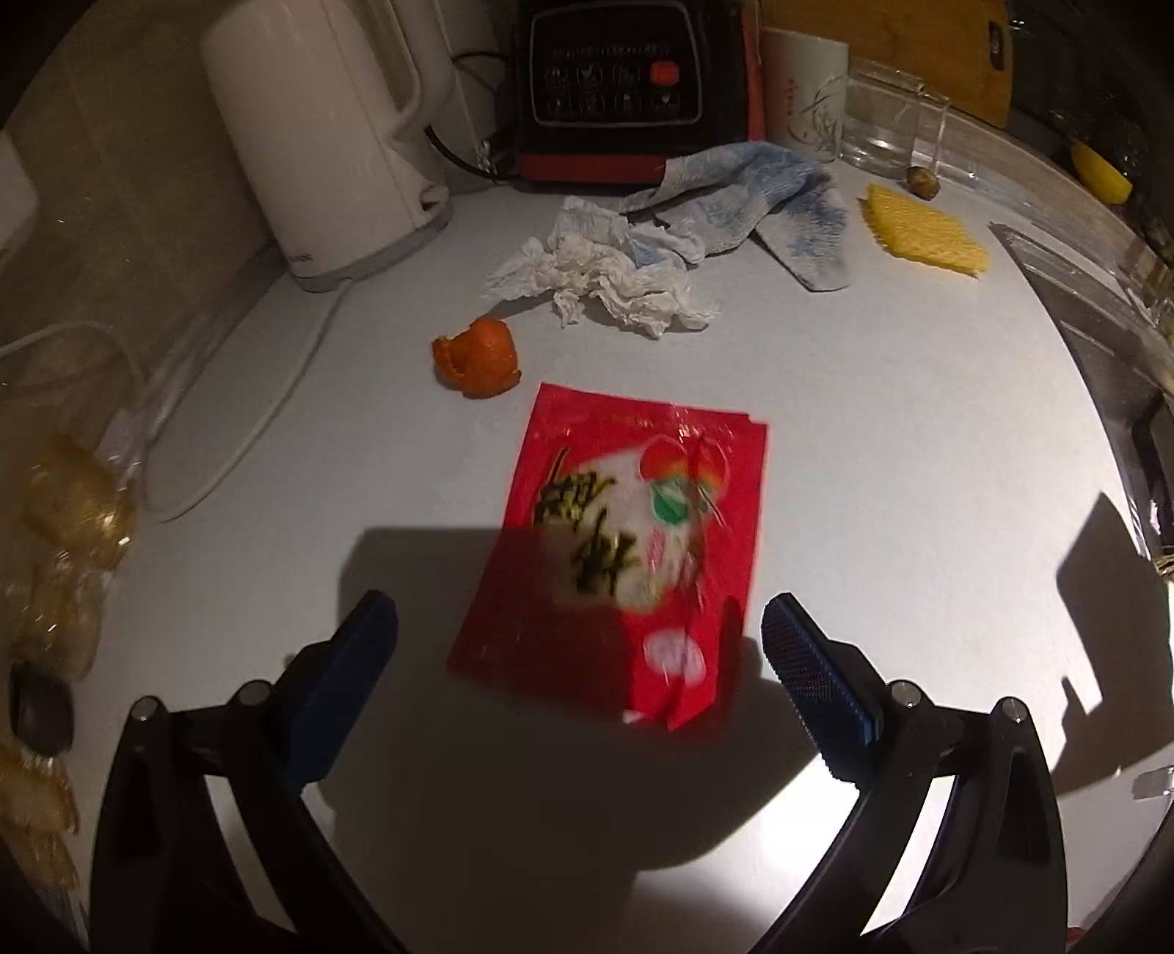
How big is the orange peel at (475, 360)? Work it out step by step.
Real span ~ 3.1 cm
Endpoints: (465, 329), (488, 398)
Span in pixels = sqrt((488 - 465)**2 + (398 - 329)**2) = 73 px
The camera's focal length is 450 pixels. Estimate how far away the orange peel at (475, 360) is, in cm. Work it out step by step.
Distance from the camera = focal length * real span / span in pixels = 450 * 3.1 / 73 = 19.1 cm
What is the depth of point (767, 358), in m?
0.186
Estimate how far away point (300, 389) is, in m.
0.227
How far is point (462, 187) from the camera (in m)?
0.331
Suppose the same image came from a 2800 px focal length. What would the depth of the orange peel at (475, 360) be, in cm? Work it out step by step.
Distance from the camera = focal length * real span / span in pixels = 2800 * 3.1 / 73 = 118.9 cm
